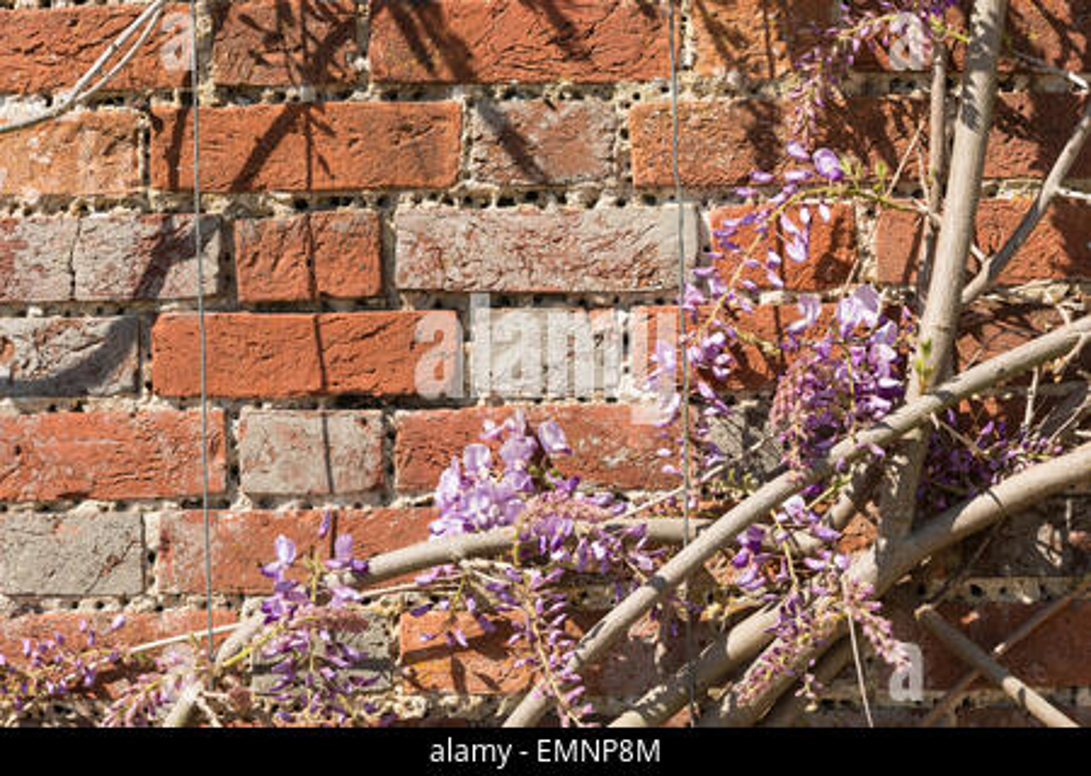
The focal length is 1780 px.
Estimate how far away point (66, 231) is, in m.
1.286
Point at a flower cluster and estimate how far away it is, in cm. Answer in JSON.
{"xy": [313, 638], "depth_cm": 122.9}
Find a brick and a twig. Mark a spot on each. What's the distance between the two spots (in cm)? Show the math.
Brick: at (503, 658), depth ≈ 127.0 cm
Twig: at (992, 670), depth ≈ 123.3 cm
Difference in the image plane ≈ 33.9 cm
Depth difference = 127.0 − 123.3 = 3.7 cm
Distance = √(difference in the image plane² + depth difference²) = √(33.9² + 3.7²) = 34.1 cm
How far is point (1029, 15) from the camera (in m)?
1.271
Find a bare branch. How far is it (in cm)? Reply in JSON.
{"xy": [796, 486], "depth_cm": 120.9}
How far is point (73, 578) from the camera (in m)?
1.282
